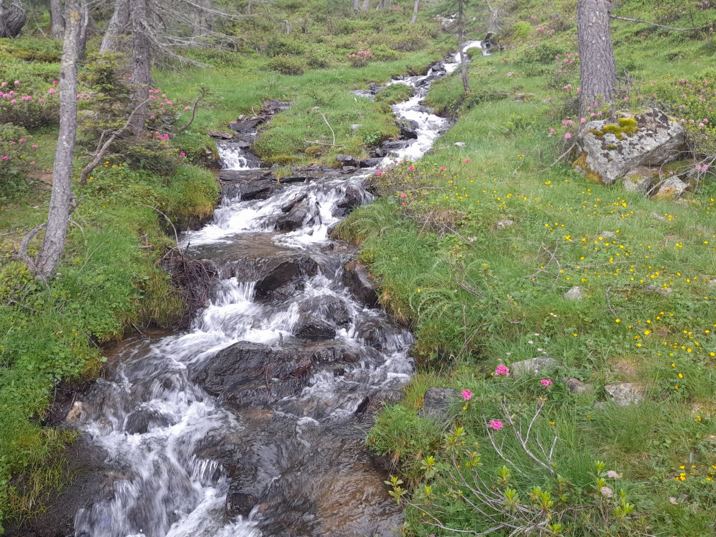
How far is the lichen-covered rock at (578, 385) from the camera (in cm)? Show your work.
Edge pixels: (564, 379), (589, 391)
True span ≈ 27.7 cm
Apparent span = sqrt((589 - 564)^2 + (391 - 379)^2) = 28 px
Focal length ≈ 450 px
Depth = focal length * true span / apparent span = 450 * 27.7 / 28 = 445.2 cm
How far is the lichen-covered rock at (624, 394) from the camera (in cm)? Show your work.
Edge pixels: (609, 396), (640, 391)
True span ≈ 29.2 cm
Apparent span = sqrt((640 - 609)^2 + (396 - 391)^2) = 31 px
Depth = focal length * true span / apparent span = 450 * 29.2 / 31 = 423.9 cm
